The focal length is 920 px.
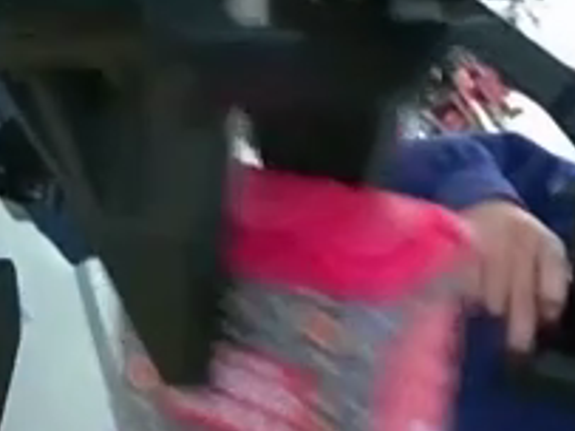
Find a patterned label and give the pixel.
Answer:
(276, 423)

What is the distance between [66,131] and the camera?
0.532 ft

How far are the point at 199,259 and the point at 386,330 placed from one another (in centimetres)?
3.5

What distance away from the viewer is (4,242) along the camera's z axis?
2410mm

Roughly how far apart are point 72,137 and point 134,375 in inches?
1.97

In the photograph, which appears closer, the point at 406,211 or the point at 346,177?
the point at 406,211

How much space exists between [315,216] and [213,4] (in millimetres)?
49

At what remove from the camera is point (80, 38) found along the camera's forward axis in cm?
13.7

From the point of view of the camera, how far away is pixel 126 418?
0.615 feet

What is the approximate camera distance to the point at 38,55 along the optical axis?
143 millimetres

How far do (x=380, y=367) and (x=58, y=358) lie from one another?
7.737 feet

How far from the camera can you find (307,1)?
0.207 meters

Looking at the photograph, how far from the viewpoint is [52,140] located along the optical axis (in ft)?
0.537

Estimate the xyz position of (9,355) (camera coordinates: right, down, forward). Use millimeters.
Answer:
(-32, 16, 107)

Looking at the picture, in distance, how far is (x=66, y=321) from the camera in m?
2.517

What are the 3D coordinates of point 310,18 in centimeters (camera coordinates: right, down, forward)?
(0.5, -4.5, 20.8)

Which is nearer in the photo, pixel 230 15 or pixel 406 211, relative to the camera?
pixel 230 15
